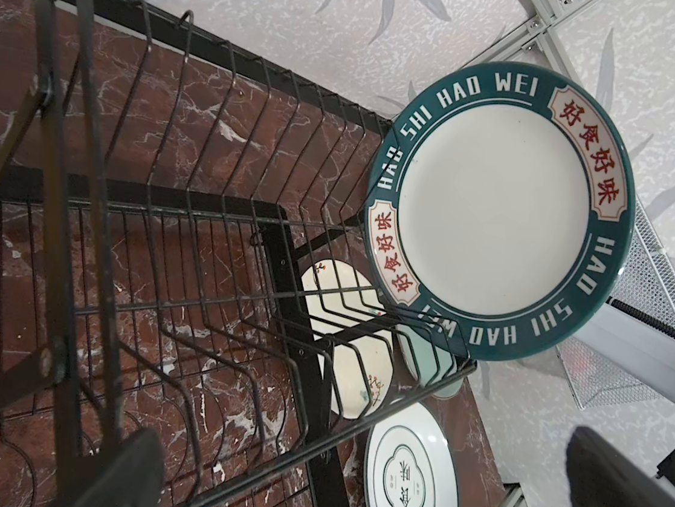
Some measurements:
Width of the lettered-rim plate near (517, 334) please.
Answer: Somewhere near 19.4 centimeters.
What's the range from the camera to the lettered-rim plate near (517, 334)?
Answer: 28.0 centimeters.
